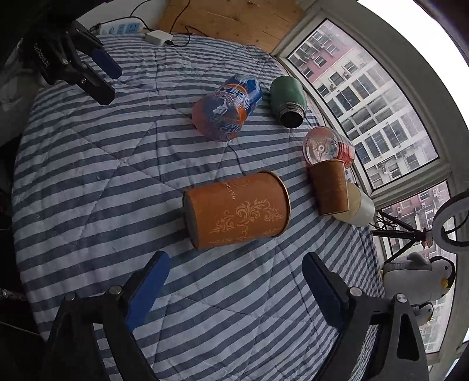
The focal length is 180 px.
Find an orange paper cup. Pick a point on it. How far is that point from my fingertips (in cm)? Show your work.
Where the fingertips would meet: pixel (236, 253), depth ≈ 12.9 cm
Orange paper cup: pixel (241, 209), depth ≈ 14.8 cm
Ahead = object depth - fingertip depth = 14.8 - 12.9 = 1.9 cm
Right of the fingertips ≈ 0.5 cm
Down from the fingertips ≈ -3.1 cm
Straight-line distance = sqrt(ahead^2 + right^2 + down^2) = sqrt(1.9^2 + 0.5^2 + (-3.1)^2) = 3.7 cm
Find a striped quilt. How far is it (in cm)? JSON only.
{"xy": [103, 176], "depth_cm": 15.1}
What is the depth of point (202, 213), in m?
0.139
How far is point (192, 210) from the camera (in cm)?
14.4
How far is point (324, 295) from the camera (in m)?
0.076
